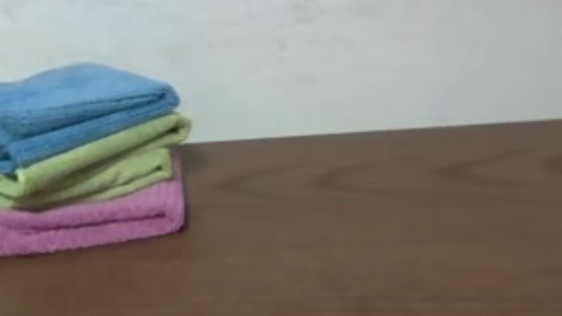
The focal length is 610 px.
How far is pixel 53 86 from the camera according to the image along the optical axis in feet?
1.632

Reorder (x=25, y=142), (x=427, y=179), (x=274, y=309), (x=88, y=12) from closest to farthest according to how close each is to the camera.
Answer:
(x=274, y=309) < (x=25, y=142) < (x=427, y=179) < (x=88, y=12)

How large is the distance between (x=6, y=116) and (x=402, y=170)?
0.331 meters

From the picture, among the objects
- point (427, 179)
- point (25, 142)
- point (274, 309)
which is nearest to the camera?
point (274, 309)

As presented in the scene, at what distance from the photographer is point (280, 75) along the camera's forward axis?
646 millimetres

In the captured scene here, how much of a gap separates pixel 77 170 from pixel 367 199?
0.768 feet

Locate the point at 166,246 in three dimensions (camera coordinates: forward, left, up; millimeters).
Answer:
(458, 88, -68)

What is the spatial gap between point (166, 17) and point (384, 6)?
22.0 cm

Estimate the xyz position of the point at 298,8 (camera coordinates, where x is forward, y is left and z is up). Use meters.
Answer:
(0.624, -0.017, 0.149)

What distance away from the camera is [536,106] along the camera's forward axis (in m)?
0.657

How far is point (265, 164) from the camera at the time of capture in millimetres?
583

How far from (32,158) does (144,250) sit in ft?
0.341

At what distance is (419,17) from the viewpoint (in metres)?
0.628

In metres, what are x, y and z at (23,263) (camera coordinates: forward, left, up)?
(0.448, 0.195, -0.080)

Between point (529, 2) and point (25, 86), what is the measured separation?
19.15 inches

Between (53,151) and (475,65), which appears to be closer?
(53,151)

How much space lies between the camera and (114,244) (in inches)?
18.33

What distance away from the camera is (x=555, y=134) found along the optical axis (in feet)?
1.990

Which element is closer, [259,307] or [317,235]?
[259,307]

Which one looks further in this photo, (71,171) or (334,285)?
(71,171)

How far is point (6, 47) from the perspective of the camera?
0.635 meters

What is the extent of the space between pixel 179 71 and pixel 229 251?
10.33 inches

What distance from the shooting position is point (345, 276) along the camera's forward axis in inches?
16.12
